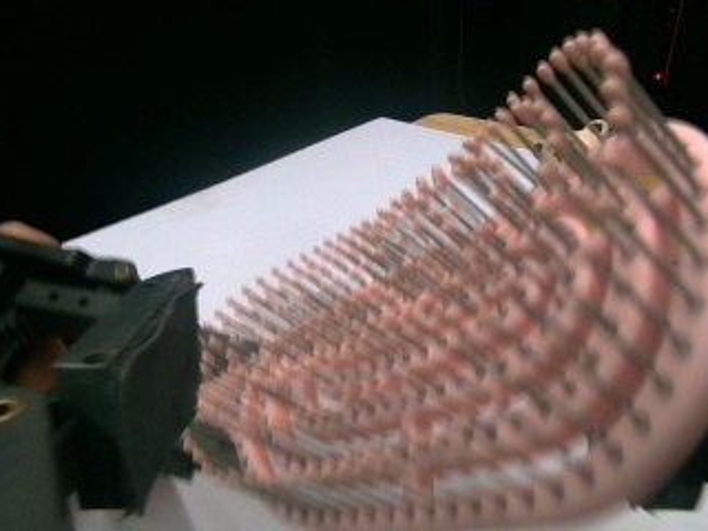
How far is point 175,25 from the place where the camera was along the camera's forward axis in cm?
102.6

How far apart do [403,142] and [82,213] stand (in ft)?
2.755

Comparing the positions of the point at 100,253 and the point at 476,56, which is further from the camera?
the point at 476,56

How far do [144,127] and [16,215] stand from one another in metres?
0.329

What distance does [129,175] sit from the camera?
3.532 feet

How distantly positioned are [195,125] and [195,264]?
34.10 inches

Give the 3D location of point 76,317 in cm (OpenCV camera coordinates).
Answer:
(-9.0, 1.7, 15.0)

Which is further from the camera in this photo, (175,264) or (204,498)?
(175,264)

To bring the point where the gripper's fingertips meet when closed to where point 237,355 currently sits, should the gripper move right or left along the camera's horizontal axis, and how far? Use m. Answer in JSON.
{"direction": "left", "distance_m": 0.037}

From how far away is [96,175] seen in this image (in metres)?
1.031

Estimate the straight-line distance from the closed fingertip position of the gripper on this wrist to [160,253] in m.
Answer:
0.327

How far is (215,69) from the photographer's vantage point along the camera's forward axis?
3.649 feet

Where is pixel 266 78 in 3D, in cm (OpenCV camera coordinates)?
(-22.1, -46.9, 119.4)

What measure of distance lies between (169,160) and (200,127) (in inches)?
4.32

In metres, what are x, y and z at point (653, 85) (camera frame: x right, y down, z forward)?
(1.033, -0.624, 1.719)

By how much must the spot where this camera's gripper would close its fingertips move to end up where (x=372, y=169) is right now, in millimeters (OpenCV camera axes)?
(16, -103, 372)

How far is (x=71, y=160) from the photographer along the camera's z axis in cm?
98.9

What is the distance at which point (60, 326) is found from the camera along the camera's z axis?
15.2cm

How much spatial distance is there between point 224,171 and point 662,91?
1.538m

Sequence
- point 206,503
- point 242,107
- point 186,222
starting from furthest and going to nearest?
point 242,107 > point 186,222 > point 206,503

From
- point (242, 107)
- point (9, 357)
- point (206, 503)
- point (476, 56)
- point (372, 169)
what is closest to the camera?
point (9, 357)

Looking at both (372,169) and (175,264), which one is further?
(372,169)

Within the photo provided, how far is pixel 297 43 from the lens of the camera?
3.975ft

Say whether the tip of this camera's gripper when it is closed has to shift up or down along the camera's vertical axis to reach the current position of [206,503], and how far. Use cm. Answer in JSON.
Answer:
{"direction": "down", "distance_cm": 9.6}

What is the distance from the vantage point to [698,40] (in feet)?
5.167

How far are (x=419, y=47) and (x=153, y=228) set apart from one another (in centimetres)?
120.2

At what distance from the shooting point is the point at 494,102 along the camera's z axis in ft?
5.010
